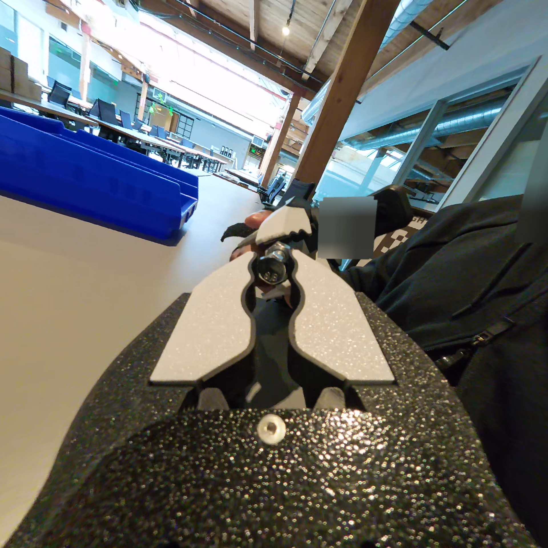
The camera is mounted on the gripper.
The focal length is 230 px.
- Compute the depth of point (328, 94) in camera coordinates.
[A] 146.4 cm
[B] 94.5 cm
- A
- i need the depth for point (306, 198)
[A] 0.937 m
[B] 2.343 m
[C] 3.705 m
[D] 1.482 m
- A
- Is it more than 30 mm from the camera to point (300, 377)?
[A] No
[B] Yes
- B
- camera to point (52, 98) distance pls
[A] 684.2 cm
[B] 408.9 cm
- B
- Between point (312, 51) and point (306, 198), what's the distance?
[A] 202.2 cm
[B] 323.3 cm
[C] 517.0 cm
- C
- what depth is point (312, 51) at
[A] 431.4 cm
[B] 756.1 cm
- A
